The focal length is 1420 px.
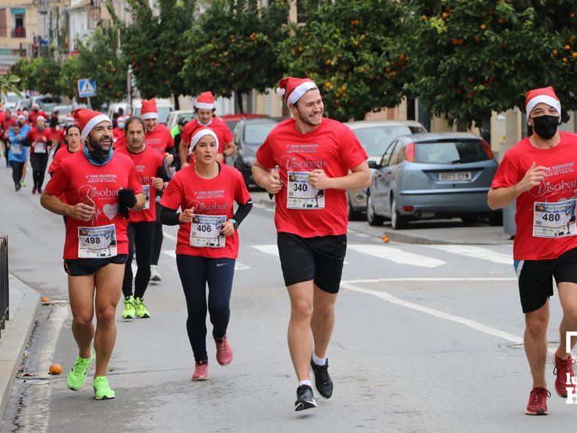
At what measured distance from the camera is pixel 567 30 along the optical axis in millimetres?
20411

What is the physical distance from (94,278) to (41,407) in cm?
84

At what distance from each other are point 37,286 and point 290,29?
81.4ft

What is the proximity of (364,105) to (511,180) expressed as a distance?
965 inches

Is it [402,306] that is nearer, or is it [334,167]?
[334,167]

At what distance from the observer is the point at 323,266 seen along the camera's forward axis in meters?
8.12

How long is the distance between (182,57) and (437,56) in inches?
1187

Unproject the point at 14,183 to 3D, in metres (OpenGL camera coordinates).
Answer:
(-7.15, 0.87, -37.17)

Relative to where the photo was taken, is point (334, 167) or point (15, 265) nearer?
point (334, 167)

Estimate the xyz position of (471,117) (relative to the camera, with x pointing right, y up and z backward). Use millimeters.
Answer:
(2703, 1456, -20925)

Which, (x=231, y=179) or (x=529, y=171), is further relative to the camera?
(x=231, y=179)

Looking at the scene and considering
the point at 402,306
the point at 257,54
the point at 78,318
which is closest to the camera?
the point at 78,318

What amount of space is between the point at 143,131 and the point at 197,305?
337cm

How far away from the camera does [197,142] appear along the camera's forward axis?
30.4ft

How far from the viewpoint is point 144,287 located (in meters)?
12.5

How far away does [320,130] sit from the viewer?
807 cm

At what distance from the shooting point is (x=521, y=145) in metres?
7.58

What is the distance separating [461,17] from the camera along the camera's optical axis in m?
20.3

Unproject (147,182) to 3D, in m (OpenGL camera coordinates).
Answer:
(-1.20, 0.29, -12.16)

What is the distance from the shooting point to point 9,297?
1384 centimetres

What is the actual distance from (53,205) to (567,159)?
3.15 metres

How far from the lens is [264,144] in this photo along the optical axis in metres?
8.28

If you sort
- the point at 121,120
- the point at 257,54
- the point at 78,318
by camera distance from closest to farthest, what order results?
the point at 78,318, the point at 121,120, the point at 257,54
